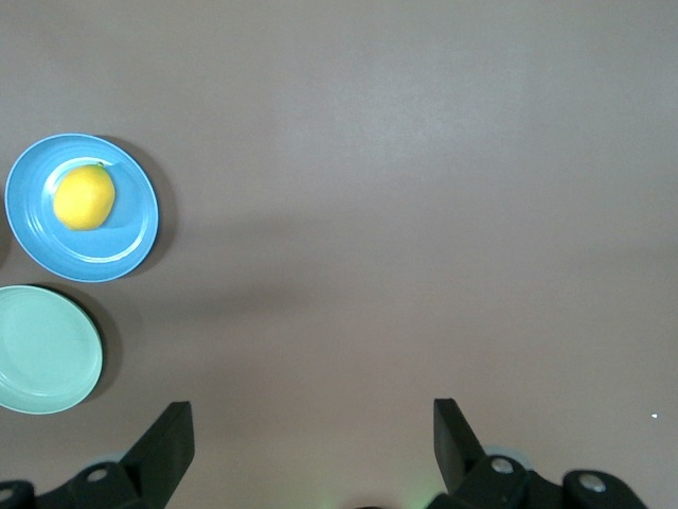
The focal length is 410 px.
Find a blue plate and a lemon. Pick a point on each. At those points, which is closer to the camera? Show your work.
Blue plate: pixel (97, 255), depth ≈ 57.6 cm
Lemon: pixel (86, 193), depth ≈ 50.2 cm
Depths: 50.2 < 57.6
Closer to the camera: lemon
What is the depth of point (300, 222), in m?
0.58
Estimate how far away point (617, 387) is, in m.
0.65
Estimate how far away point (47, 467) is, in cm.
66.3
